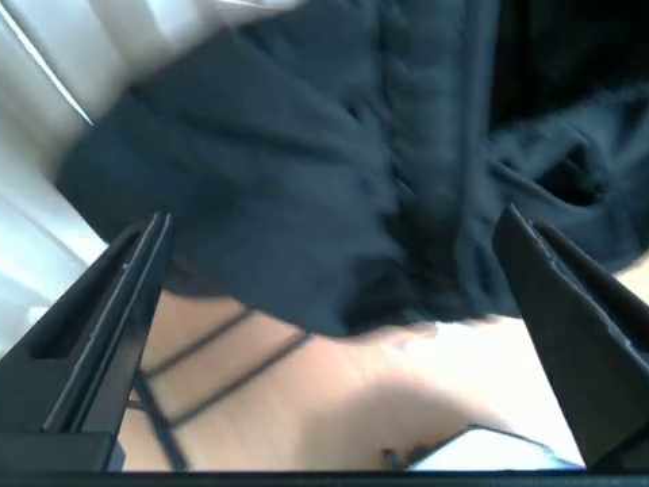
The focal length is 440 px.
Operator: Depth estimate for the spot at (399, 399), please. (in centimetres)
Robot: 126.8 cm.
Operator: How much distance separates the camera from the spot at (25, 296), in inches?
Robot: 44.7 in.
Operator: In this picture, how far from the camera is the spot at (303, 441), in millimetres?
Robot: 1227 mm.
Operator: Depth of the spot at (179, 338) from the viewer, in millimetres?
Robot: 1355 mm.
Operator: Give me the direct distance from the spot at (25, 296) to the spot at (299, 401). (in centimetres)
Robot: 80.9 cm.
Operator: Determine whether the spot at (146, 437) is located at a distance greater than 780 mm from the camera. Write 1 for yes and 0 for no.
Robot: 1
